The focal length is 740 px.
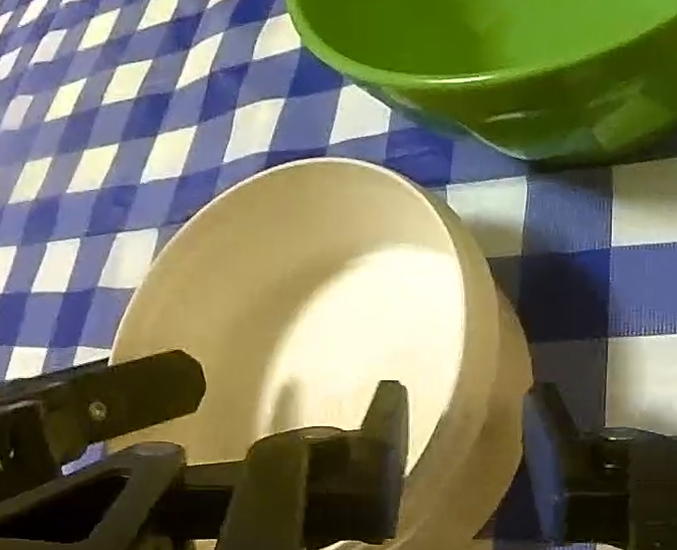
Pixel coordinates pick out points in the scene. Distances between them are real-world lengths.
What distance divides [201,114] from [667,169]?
21.9 centimetres

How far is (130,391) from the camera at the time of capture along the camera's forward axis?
19.4 cm

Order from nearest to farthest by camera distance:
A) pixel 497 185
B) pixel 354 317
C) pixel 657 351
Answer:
pixel 657 351, pixel 354 317, pixel 497 185

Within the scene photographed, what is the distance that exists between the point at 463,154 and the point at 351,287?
0.221 feet

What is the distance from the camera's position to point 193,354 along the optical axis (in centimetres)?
21.6

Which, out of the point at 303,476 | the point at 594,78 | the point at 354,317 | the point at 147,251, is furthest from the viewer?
the point at 147,251

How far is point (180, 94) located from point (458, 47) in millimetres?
168

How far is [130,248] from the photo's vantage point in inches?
12.90

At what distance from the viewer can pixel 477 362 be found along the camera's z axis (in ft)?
0.480

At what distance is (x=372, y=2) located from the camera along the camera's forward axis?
230mm

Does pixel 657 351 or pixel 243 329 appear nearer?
pixel 657 351

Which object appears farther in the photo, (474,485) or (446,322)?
(446,322)

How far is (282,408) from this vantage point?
0.217 m

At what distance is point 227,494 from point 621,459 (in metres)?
0.051

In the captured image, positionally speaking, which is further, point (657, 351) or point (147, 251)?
point (147, 251)

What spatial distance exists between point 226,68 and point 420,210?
7.94 inches

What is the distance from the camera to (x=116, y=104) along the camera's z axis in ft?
1.295

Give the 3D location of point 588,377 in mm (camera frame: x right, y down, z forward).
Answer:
(67, 29, 195)

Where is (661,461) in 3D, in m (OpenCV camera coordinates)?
(0.040, 0.024, 0.087)

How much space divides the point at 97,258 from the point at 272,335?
145 mm

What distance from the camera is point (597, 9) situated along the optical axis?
23.6cm

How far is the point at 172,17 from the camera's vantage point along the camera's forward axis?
0.409 meters

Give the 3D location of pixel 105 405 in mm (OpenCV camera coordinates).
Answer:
(-61, 34, 187)
